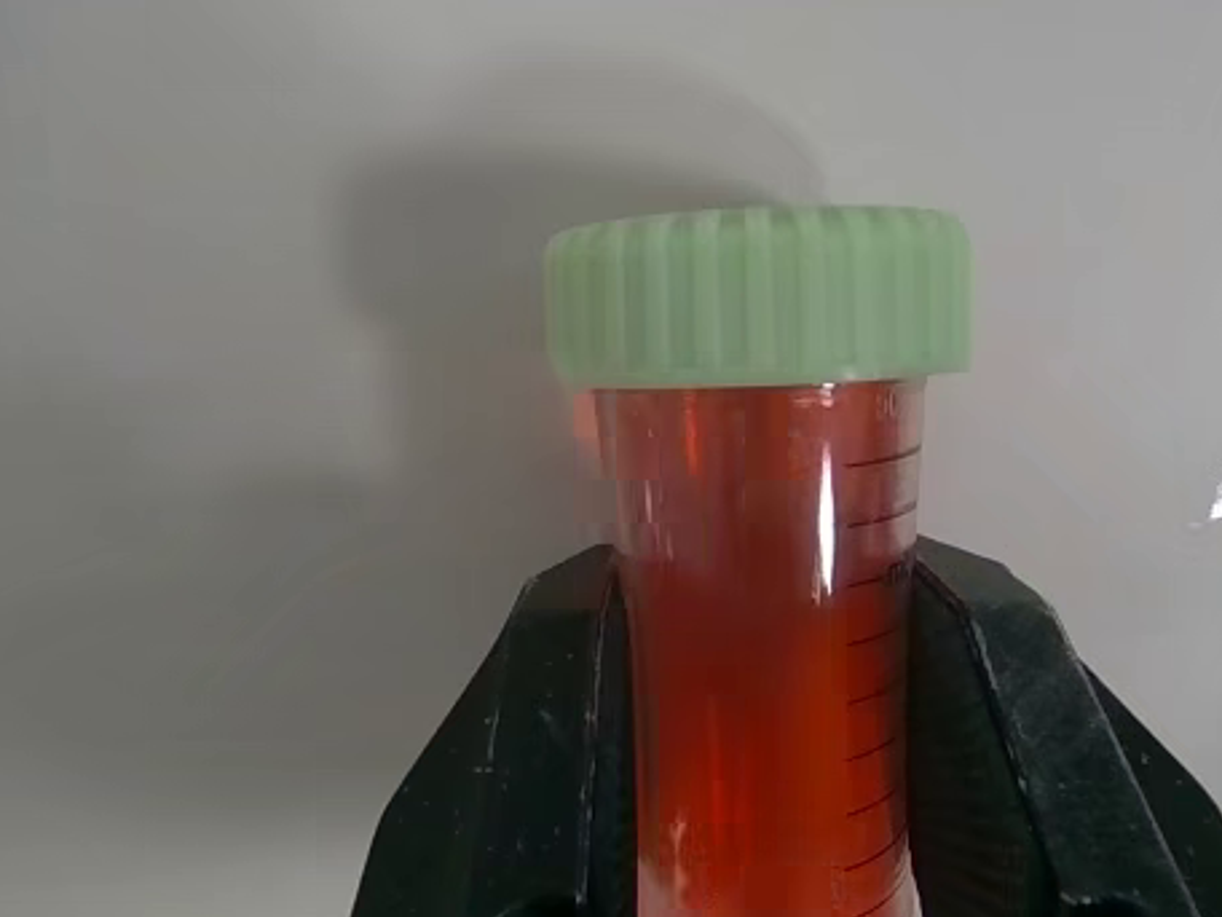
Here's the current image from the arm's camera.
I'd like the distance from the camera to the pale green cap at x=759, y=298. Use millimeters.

75 mm

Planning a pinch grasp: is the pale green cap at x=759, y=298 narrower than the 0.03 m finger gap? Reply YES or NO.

YES

